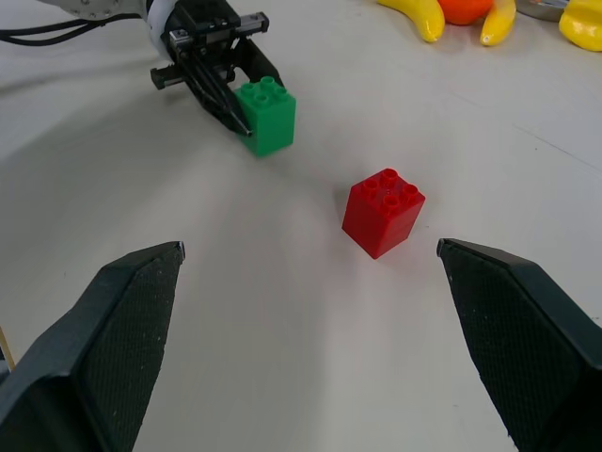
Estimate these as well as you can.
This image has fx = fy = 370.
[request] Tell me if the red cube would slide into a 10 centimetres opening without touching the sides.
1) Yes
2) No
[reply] 1) Yes
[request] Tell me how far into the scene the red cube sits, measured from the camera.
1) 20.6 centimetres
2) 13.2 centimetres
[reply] 1) 20.6 centimetres
